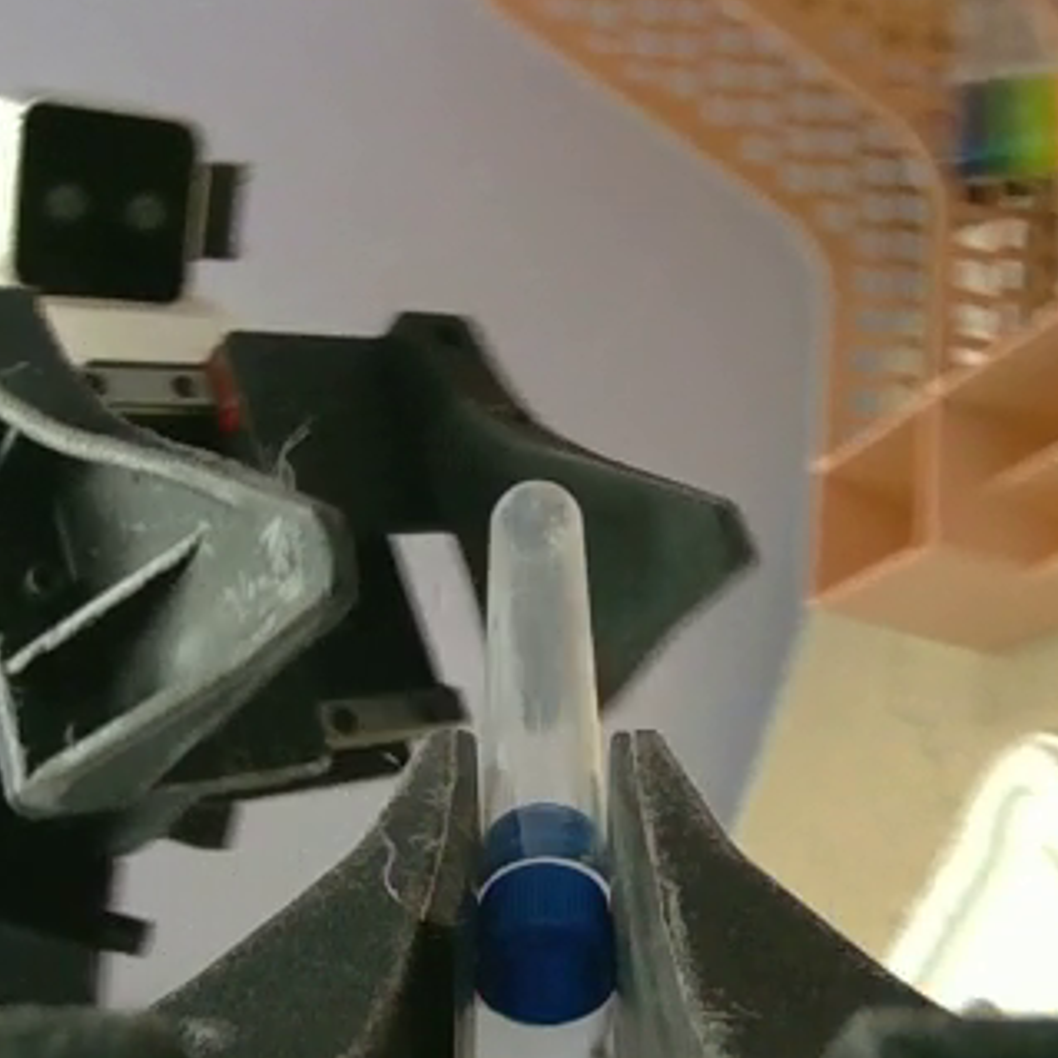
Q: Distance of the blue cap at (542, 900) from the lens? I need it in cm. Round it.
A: 12 cm.
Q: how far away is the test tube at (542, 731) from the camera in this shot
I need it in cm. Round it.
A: 14 cm.
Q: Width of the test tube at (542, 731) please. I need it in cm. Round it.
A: 1 cm.
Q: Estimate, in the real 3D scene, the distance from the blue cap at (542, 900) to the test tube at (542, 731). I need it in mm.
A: 27 mm.
